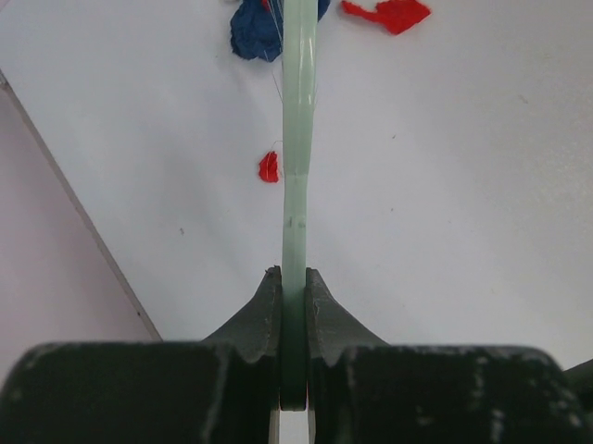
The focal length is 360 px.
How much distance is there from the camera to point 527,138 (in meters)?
0.327

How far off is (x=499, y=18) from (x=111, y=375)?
0.404 meters

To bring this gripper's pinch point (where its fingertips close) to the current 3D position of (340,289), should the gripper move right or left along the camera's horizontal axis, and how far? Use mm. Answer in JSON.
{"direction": "right", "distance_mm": 45}

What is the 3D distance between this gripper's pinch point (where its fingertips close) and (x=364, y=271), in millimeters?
239

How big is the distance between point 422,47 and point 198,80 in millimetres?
239

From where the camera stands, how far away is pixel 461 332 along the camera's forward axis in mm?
357

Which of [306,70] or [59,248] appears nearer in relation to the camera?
[306,70]

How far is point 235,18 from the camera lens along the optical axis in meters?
0.344

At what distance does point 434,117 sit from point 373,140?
60 mm

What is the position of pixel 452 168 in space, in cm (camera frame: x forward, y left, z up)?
(34.6, -14.7, 5.5)

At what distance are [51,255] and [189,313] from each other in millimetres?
185

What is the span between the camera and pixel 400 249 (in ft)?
1.198

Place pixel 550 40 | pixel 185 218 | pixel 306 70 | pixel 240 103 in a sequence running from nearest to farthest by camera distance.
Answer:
pixel 306 70 < pixel 550 40 < pixel 240 103 < pixel 185 218

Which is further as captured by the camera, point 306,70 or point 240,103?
point 240,103

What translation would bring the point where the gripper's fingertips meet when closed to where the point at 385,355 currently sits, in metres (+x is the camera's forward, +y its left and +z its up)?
(-0.116, -0.010, 0.006)

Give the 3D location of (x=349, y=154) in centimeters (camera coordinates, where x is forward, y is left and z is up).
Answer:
(36.9, -5.1, 7.3)

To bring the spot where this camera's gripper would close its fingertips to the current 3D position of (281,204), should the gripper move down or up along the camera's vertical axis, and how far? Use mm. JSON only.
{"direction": "up", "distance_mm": 40}

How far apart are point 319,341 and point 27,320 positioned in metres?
0.423

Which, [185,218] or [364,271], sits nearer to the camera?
[364,271]

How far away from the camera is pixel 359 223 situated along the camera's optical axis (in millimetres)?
373

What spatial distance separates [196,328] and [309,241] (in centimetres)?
18.0

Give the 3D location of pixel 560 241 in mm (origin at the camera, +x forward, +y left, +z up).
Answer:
(328, -239, -15)

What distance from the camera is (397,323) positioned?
1.222ft

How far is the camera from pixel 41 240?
0.438 meters

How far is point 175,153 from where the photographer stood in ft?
1.380

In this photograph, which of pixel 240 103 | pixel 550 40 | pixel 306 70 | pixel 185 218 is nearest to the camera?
pixel 306 70

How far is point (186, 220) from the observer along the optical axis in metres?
0.426
